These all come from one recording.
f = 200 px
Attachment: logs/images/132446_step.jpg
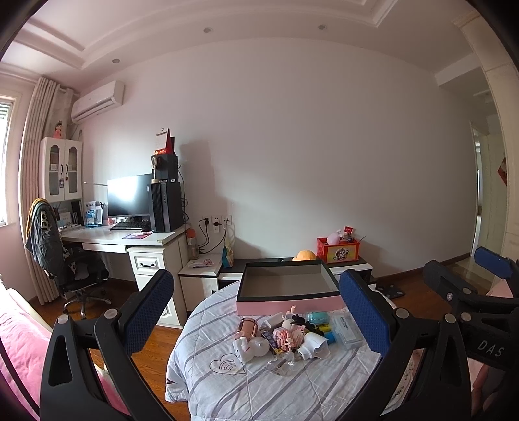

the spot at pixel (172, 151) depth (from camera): 58.0 inches.
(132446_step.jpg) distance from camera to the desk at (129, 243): 46.7 inches.
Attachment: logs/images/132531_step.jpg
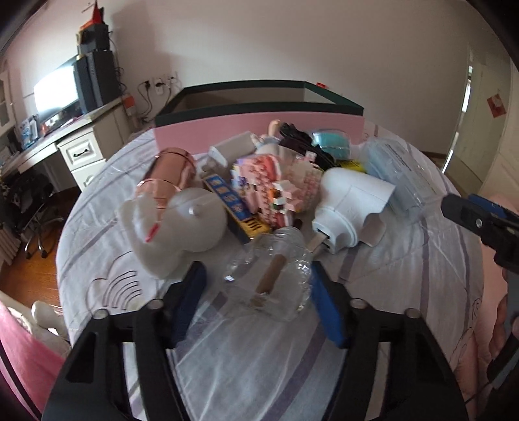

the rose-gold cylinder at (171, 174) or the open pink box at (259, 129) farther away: The open pink box.
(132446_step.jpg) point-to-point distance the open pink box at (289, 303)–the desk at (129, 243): 47.0 inches.
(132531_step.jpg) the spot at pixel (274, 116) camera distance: 8.7 inches.
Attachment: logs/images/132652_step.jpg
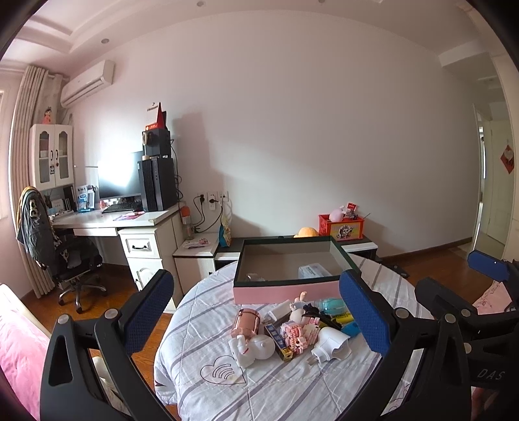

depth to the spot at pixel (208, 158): 60.0 inches.
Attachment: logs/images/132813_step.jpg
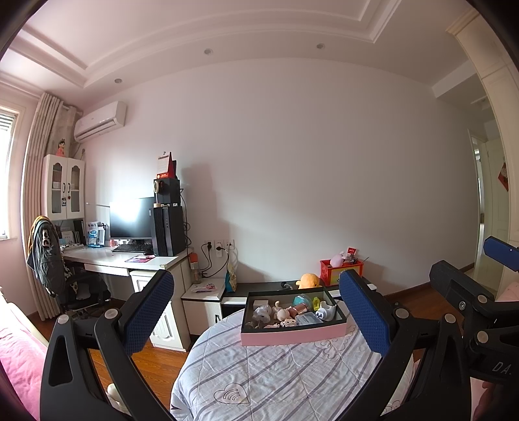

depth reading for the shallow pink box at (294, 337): 17.1 inches.
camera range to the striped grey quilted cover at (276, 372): 13.0 inches.
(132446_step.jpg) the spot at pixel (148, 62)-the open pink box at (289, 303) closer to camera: The open pink box at (289, 303).
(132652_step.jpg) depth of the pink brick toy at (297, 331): 10.2 inches.
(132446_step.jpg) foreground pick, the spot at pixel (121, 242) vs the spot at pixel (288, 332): The spot at pixel (288, 332).
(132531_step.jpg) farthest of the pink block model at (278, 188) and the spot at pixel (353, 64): The spot at pixel (353, 64).
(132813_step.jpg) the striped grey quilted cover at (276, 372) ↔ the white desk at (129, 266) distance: 48.7 inches.
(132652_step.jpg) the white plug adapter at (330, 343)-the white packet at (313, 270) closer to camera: The white plug adapter.
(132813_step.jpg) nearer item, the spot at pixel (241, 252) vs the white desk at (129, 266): The white desk at (129, 266).
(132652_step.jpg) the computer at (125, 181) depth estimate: 55.8 inches.
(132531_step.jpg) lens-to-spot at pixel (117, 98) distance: 34.7 inches.
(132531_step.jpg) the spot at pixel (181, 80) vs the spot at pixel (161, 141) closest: The spot at pixel (161, 141).
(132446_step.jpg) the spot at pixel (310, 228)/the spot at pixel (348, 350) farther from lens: The spot at pixel (310, 228).
